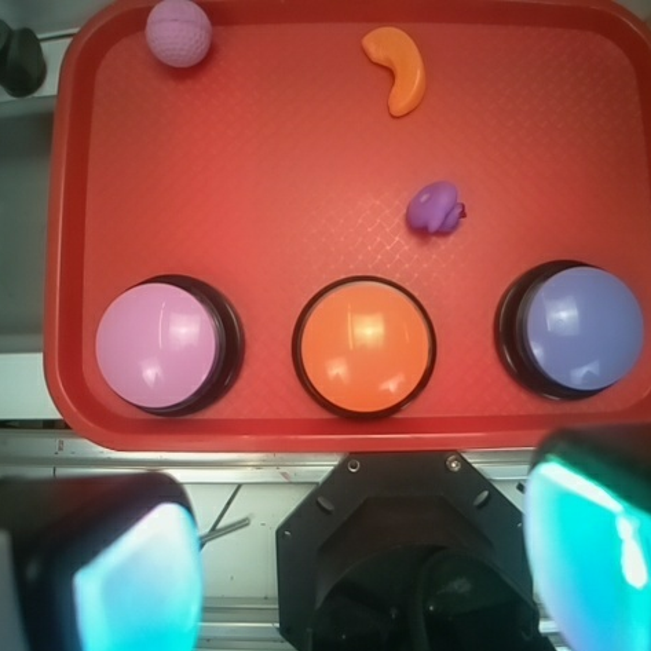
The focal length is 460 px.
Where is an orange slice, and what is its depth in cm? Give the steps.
Pixel: (397, 69)
Endpoints: (382, 27), (415, 108)
Size in pixels = sqrt((415 - 382)^2 + (108 - 27)^2) = 87 px
True size ≈ 5.8 cm
Distance from the camera = focal length * true size / size in pixels = 460 * 5.8 / 87 = 30.7 cm
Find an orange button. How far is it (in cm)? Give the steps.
Pixel: (362, 346)
Endpoints: (293, 347), (435, 347)
Size in pixels = 435 - 293 = 142 px
True size ≈ 8.1 cm
Distance from the camera = focal length * true size / size in pixels = 460 * 8.1 / 142 = 26.2 cm
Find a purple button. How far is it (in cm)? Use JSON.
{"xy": [580, 328], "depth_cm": 25.4}
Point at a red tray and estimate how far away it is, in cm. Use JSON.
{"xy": [226, 167], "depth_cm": 29.5}
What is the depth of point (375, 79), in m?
0.300
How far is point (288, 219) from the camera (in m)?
0.293
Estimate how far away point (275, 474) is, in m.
0.283
